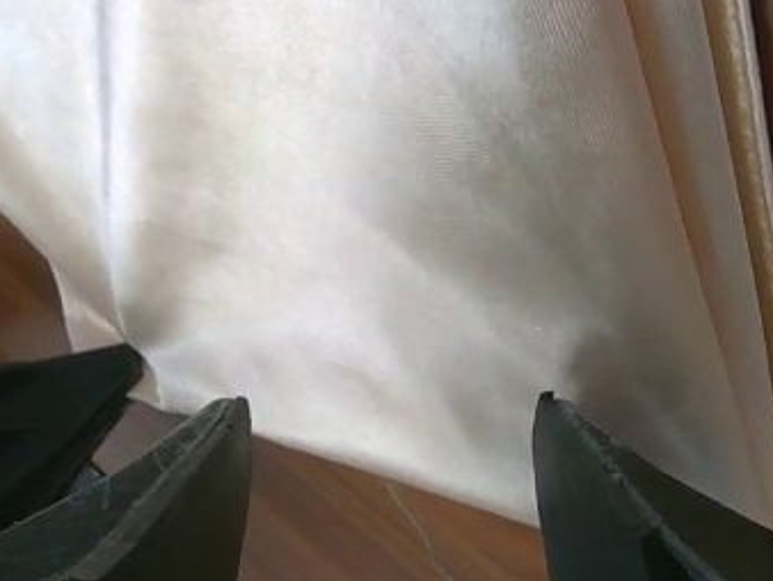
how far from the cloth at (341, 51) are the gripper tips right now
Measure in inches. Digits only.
2.5
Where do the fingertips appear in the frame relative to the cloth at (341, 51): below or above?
below
